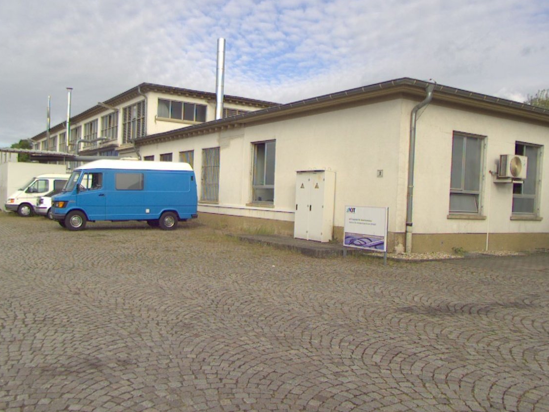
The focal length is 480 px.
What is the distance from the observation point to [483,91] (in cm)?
1383

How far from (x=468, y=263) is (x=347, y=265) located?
3027mm

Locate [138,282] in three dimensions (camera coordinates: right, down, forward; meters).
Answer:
(-2.20, 1.19, 7.66)

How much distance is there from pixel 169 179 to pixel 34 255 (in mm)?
8212

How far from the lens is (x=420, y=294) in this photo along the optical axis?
779 centimetres

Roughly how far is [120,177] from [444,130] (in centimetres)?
1042

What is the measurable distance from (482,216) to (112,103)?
2592 centimetres

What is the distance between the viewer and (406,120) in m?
13.0

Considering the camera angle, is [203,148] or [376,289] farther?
[203,148]

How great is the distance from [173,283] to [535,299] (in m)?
5.63

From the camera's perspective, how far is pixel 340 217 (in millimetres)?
14420

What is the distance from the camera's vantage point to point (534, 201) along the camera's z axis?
17.0 m

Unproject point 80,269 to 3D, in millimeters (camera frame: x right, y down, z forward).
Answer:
(-3533, 1119, 8511)

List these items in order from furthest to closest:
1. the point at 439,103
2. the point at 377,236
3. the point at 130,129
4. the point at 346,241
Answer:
1. the point at 130,129
2. the point at 439,103
3. the point at 346,241
4. the point at 377,236

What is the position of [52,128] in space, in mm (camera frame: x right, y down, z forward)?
(-23553, -7889, 49017)

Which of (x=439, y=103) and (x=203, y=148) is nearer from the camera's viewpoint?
(x=439, y=103)

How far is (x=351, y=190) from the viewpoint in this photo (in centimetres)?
1401

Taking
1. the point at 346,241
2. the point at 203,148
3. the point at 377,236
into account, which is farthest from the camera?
the point at 203,148

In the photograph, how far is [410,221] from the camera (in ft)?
43.6

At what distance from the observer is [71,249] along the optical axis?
10.6 metres

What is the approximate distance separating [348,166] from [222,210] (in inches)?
276

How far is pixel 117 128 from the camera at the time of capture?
31686 mm
